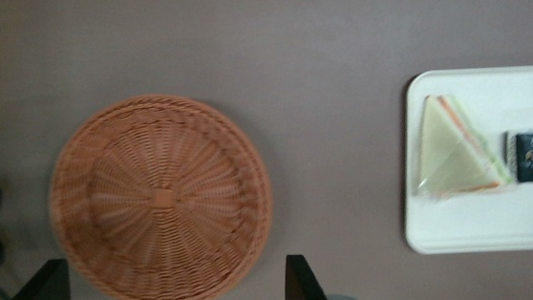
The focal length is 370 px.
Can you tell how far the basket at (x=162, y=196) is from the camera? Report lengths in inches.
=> About 21 inches
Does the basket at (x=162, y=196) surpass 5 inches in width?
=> Yep
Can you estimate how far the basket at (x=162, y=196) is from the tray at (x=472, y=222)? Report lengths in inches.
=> About 18 inches
